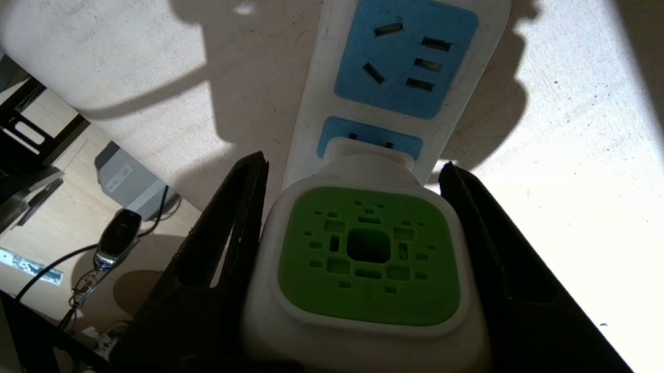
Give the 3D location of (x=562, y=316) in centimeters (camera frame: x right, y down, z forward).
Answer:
(4.5, 2.5, 7.7)

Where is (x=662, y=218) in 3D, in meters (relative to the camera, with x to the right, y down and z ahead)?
(0.145, 0.014, 0.176)

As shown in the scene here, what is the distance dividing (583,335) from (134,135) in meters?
0.20

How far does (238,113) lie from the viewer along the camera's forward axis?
0.17 metres

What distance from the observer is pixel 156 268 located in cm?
135.9

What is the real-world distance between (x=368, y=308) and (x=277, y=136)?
118mm

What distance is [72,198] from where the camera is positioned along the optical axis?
1.22 metres

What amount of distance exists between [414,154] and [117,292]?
1.59m

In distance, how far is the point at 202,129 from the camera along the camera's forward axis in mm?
183

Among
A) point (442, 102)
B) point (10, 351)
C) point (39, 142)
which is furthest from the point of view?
point (39, 142)

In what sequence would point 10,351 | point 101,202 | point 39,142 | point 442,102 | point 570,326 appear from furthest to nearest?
point 101,202, point 39,142, point 10,351, point 442,102, point 570,326

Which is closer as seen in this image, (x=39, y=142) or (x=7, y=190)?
(x=7, y=190)

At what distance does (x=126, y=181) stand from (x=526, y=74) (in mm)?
888

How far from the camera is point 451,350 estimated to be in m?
0.07

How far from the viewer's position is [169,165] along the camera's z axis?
0.662 feet

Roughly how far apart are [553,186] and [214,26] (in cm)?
15.6

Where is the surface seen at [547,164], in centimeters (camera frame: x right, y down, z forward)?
(9.0, -0.9, 16.6)

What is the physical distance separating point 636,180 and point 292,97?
146 mm

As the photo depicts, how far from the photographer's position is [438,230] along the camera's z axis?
0.300 ft

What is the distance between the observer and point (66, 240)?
1.41m

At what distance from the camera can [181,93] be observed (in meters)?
0.17

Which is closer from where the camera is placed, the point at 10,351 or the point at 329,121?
the point at 329,121

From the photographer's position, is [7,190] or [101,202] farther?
[101,202]
